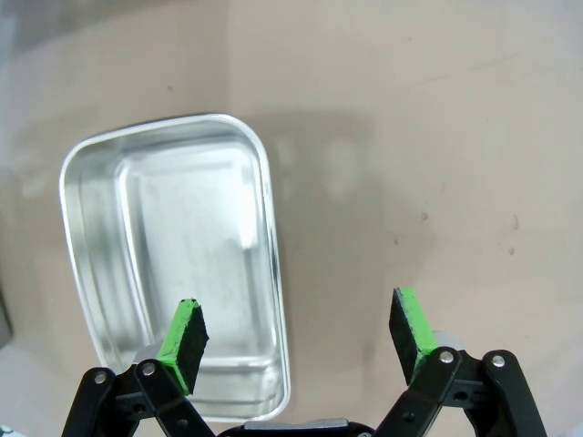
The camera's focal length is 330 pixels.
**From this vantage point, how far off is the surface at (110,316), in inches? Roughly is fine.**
8 in

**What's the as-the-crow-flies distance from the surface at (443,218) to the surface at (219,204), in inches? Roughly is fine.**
6 in

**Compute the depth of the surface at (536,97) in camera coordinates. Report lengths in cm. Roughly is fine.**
19 cm

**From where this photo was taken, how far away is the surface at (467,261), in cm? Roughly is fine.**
22 cm

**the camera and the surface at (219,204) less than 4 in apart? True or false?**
false

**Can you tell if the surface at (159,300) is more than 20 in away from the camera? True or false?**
false

